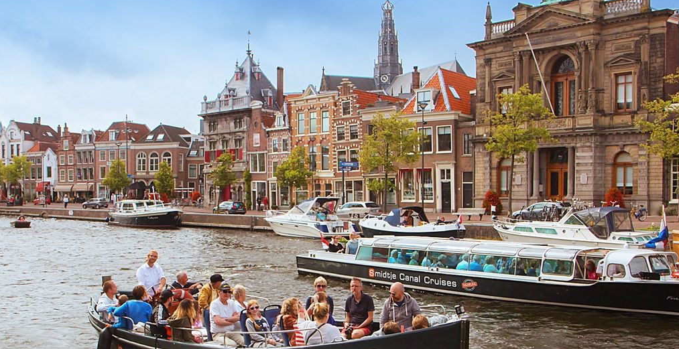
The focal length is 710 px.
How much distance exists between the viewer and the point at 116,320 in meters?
15.4

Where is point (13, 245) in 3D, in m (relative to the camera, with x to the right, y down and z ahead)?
(-20.94, 4.57, 44.62)

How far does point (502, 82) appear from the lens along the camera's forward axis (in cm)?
5698

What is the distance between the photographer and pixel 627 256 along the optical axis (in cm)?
2108

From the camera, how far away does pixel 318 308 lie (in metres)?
12.4

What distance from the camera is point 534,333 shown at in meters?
19.0

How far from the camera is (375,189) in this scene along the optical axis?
2410 inches

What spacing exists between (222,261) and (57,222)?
1588 inches

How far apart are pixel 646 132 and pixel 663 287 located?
3123 cm

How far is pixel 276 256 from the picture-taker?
37.3m

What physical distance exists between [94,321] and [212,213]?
172 ft

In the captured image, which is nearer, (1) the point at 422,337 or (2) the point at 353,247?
(1) the point at 422,337

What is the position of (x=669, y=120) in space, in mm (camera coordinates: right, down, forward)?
(19941, -3232, 44741)

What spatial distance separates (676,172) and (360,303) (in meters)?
41.0

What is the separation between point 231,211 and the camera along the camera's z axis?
67178 millimetres

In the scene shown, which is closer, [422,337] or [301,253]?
[422,337]

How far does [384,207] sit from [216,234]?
13301 millimetres

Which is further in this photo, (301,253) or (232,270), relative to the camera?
(301,253)

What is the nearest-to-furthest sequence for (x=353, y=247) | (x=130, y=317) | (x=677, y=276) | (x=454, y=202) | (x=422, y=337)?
(x=422, y=337), (x=130, y=317), (x=677, y=276), (x=353, y=247), (x=454, y=202)

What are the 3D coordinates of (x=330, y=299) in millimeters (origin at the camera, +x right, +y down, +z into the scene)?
(-234, 3010, 17181)

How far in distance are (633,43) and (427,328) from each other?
4514cm

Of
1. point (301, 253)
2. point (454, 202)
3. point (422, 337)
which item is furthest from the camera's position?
point (454, 202)

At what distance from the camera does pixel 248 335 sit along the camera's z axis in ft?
42.7
